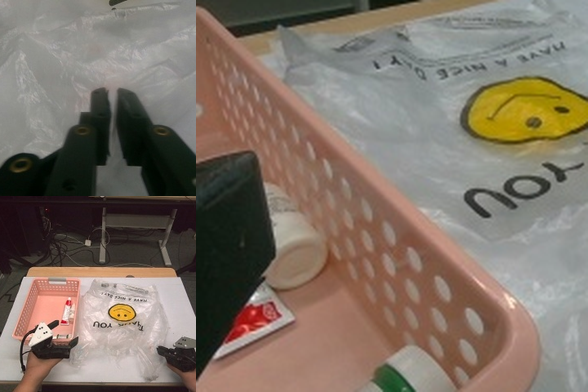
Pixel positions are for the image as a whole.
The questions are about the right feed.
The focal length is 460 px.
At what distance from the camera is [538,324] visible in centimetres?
20.3

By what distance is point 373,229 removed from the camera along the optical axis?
0.17 m

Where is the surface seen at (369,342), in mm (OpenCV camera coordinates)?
(-9, 64, 202)

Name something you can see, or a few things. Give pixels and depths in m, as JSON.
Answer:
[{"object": "small white bottle", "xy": [291, 244], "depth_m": 0.213}]

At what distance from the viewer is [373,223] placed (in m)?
0.17

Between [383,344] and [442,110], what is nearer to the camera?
[383,344]

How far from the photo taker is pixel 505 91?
1.182 ft

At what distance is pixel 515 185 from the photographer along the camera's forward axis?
0.913 feet

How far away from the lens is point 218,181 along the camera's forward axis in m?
0.07

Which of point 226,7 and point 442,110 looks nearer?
point 442,110

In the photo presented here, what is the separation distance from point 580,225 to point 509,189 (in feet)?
0.16

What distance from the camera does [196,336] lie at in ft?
0.23

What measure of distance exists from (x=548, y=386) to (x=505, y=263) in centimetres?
6.9

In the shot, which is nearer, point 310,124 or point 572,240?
point 310,124

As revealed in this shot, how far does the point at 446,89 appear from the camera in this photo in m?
0.37

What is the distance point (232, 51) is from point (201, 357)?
0.682 ft

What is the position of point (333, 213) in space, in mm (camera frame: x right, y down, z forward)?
(-24, 7, 201)

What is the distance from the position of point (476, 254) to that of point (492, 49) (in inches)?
9.75
